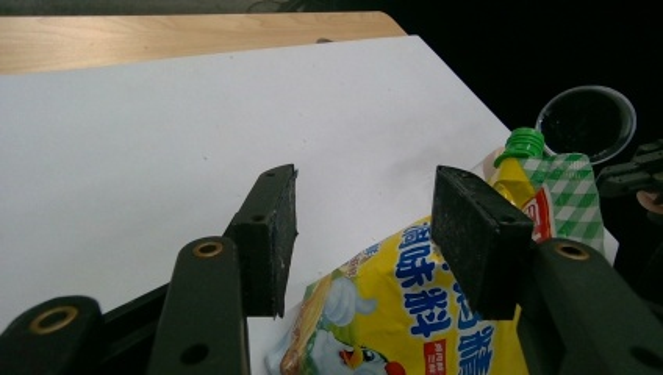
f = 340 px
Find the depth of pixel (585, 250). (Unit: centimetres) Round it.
Depth: 7cm.
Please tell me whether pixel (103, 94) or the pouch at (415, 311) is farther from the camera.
Pixel (103, 94) sits farther back.
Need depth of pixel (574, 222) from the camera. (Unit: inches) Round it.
4in, roughly.
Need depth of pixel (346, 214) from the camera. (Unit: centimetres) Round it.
It's 33cm away.
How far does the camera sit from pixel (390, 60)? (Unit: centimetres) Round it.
The depth is 54cm.
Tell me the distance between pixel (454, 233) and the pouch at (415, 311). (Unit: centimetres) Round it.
Around 8cm.
